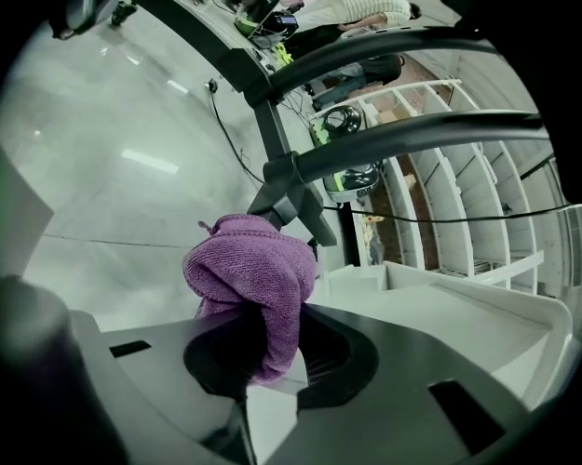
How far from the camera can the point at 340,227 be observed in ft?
3.85

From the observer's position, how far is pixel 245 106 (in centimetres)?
34.1

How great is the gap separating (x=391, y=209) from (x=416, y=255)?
774 millimetres

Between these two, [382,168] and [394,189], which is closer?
[382,168]

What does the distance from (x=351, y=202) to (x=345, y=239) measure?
14.31 inches

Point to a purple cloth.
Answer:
[254, 278]

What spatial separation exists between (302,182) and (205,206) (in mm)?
162

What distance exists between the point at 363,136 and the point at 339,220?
110.1 centimetres

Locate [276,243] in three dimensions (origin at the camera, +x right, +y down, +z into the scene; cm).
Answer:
(-1.0, 0.7, 9.0)

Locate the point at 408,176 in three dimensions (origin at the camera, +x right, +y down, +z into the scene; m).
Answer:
(1.042, -0.499, 1.005)

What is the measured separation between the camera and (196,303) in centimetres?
16.3

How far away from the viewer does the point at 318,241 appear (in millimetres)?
416

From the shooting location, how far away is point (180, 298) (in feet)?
0.48

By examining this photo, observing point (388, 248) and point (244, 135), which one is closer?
point (244, 135)

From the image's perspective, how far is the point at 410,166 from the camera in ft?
4.40

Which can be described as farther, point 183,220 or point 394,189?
point 394,189

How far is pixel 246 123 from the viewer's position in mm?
333

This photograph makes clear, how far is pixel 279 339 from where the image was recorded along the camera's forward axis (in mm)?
79
